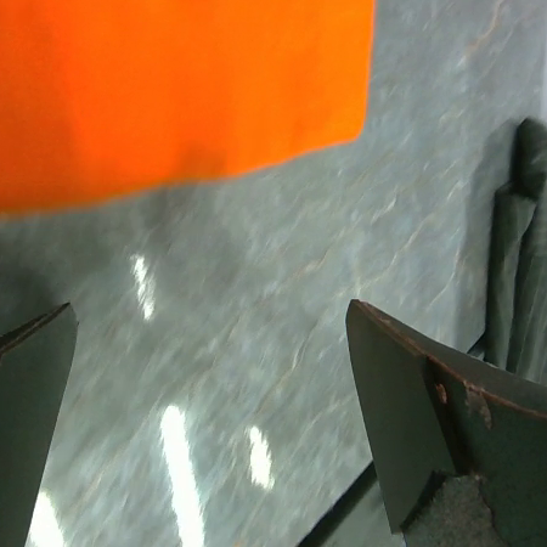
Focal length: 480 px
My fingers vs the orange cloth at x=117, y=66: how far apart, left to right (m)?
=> left 0.024
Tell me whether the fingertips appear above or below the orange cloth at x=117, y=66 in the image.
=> below
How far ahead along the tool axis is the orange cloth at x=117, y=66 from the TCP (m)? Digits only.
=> 0.040
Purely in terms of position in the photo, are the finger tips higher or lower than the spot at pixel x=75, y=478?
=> higher
